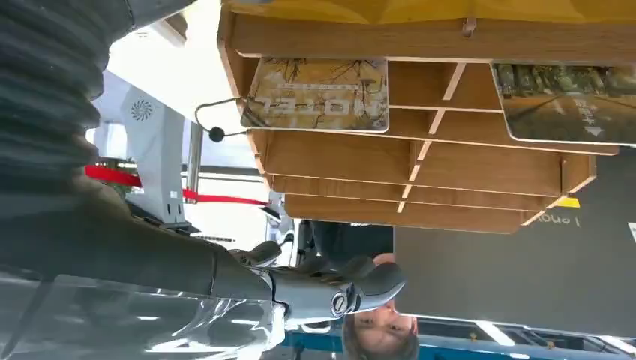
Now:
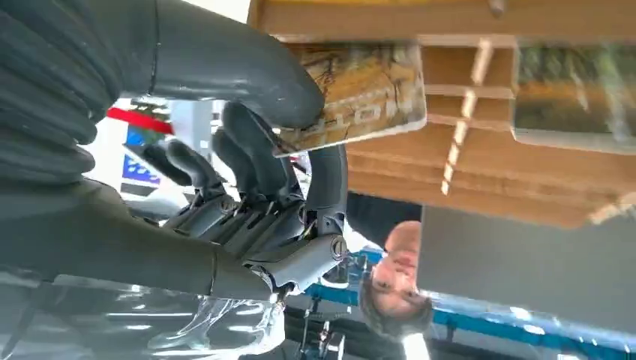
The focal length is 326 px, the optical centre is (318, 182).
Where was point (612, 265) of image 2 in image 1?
[565, 269]
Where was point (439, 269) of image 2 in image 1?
[414, 289]
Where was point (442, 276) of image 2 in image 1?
[418, 295]
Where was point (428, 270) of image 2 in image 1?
[404, 291]
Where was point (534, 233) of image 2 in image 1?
[495, 247]
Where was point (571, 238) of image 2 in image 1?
[528, 248]
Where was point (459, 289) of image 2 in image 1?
[434, 307]
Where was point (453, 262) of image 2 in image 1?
[426, 281]
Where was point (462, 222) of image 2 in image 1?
[430, 242]
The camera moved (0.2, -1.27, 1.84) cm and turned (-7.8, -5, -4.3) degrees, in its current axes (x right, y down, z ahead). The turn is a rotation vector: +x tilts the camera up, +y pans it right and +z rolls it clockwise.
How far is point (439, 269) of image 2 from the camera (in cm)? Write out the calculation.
Match in image 1: (414, 289)
Lens distortion: small
Without the rotation = (414, 289) rotated by (7.8, 5, 4.3) degrees = (435, 252)
Shift in y = 252 - 269 = -17 px
Pixels from centre = 252 - 182 = 70 px
Depth = (focal length · move down - pixels from centre · move ahead) / shift = (326 · (-1.27) - 70 · 1.84) / (-17) = (-414.02 - 128.8) / (-17) = -542.82 / (-17) = 31.9 cm
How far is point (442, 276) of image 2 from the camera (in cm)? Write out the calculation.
Match in image 1: (418, 295)
Lens distortion: small
Without the rotation = (418, 295) rotated by (7.8, 5, 4.3) degrees = (438, 258)
Shift in y = 258 - 276 = -18 px
Pixels from centre = 258 - 182 = 76 px
Depth = (focal length · move down - pixels from centre · move ahead) / shift = (326 · (-1.27) - 76 · 1.84) / (-18) = (-414.02 - 139.84) / (-18) = -553.86 / (-18) = 30.8 cm
